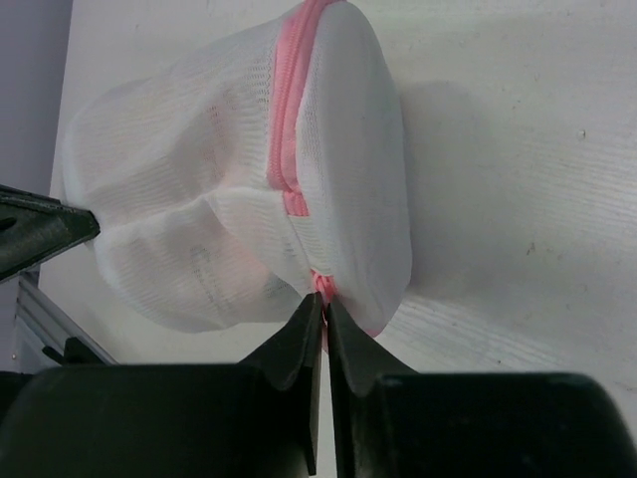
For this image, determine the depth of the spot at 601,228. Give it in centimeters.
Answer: 19.9 centimetres
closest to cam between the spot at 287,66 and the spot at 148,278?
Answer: The spot at 287,66
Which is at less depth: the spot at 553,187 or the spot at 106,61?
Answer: The spot at 553,187
